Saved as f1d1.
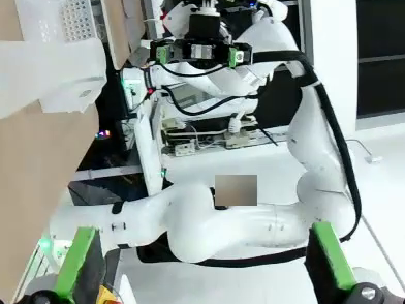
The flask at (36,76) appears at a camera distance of 0.4 m.
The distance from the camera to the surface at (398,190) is 3.7 m.
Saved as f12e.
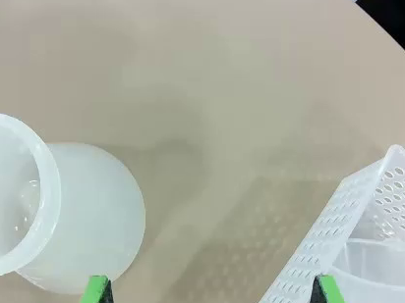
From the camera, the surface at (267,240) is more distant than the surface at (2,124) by 0.2 m.
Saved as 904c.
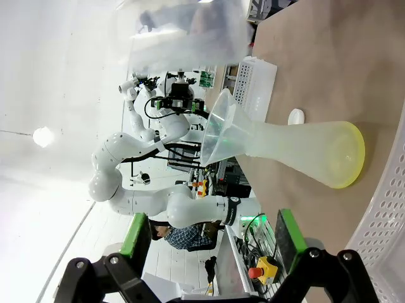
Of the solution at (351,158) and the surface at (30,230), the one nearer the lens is the solution at (351,158).
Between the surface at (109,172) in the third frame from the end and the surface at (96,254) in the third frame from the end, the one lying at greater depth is the surface at (109,172) in the third frame from the end.
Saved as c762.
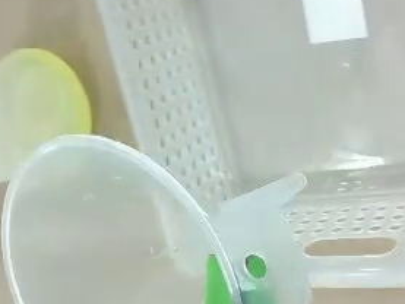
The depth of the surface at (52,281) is 0.2 m.
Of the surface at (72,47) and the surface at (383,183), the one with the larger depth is the surface at (72,47).
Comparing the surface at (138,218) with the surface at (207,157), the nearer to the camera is the surface at (138,218).
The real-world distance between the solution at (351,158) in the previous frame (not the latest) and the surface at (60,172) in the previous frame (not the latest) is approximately 4.7 m.
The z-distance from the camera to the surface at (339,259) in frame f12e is 0.3 m.
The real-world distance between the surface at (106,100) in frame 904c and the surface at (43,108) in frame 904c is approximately 1.4 m.
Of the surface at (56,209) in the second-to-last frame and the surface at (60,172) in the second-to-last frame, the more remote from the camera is the surface at (60,172) in the second-to-last frame.
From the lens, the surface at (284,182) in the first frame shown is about 4.2 m away.
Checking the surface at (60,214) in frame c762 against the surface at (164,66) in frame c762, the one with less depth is the surface at (60,214) in frame c762.
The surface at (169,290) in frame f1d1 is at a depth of 3.1 m.
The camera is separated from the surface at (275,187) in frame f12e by 0.3 m.
